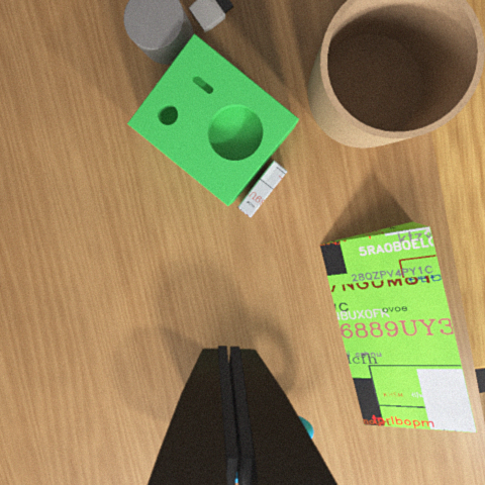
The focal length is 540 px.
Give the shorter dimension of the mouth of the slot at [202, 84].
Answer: 0.2 inches
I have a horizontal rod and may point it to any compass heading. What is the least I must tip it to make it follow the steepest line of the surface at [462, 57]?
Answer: 90°
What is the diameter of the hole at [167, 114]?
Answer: 0.6 inches
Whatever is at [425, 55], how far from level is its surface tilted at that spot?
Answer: 89°
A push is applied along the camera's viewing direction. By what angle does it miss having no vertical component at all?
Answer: 83°
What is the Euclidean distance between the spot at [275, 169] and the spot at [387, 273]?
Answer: 4.6 inches
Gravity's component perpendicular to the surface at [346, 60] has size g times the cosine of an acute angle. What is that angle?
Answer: 0°
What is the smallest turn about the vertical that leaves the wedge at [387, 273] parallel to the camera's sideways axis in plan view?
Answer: 76°
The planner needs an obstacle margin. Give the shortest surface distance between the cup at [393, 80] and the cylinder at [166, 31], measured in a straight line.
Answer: 3.7 inches
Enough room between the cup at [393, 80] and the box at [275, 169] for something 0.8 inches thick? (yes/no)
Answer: Yes
